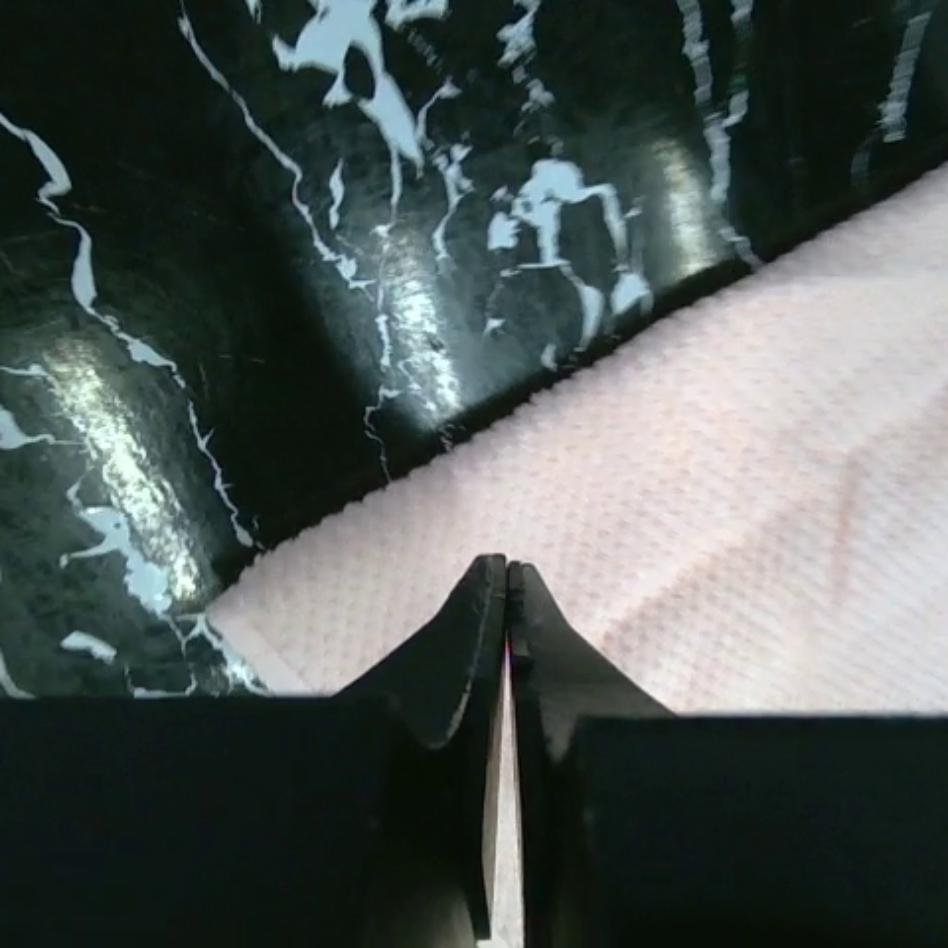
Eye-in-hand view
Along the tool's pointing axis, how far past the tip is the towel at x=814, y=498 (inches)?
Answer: approx. 2.1 in
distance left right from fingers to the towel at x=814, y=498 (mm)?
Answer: right 85 mm
